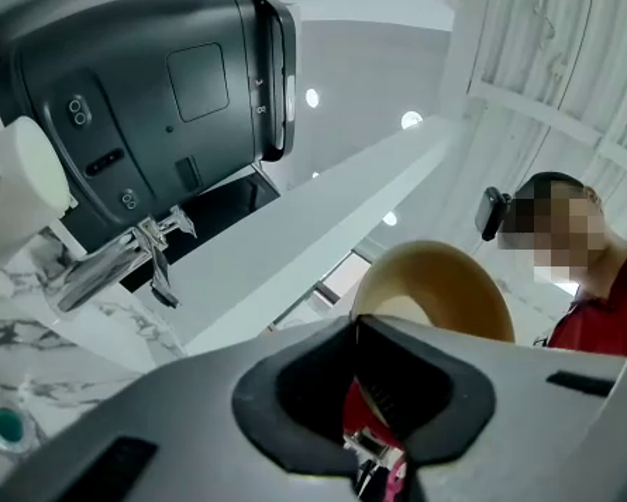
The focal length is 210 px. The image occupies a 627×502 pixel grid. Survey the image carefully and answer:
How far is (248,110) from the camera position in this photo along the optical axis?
0.491 m

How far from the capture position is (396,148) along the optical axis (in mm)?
907

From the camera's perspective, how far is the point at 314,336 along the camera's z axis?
0.091 meters

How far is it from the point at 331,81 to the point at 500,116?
9.098 ft

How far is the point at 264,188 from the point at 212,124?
460 millimetres

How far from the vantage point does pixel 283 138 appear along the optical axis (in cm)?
58.4

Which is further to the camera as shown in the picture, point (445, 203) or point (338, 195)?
point (445, 203)

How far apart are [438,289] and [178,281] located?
61.4cm

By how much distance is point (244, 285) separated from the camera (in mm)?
529

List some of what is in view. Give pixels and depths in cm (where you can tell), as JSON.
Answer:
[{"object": "dark grey machine", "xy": [151, 107]}, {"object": "bowl", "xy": [440, 291], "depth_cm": 14.0}, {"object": "white cylinder", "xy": [3, 185]}]

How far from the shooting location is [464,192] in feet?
5.553

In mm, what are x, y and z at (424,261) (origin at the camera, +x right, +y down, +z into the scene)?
(76, 9, 135)

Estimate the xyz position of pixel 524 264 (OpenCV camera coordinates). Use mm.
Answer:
(2167, 245, 1594)

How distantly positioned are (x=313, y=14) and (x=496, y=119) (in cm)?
227.0

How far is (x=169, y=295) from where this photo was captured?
0.143 meters

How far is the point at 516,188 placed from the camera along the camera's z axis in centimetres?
127.4

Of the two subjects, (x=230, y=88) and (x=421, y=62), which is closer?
(x=230, y=88)

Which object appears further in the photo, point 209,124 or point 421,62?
point 421,62
